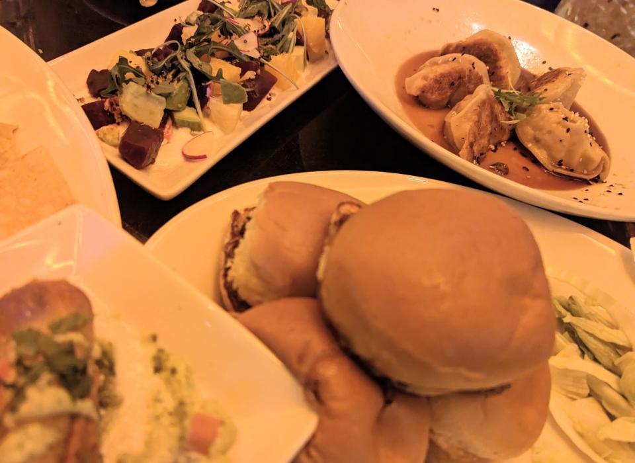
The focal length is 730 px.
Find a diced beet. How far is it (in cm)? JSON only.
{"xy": [140, 144], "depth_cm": 38.9}
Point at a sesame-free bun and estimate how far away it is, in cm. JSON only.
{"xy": [439, 290], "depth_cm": 26.1}
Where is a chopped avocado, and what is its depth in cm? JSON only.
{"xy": [141, 104], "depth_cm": 42.1}
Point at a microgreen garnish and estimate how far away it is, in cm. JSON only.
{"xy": [516, 102], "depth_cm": 46.2}
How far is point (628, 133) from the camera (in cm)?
48.9
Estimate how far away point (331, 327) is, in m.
0.278
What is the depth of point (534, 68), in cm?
54.3
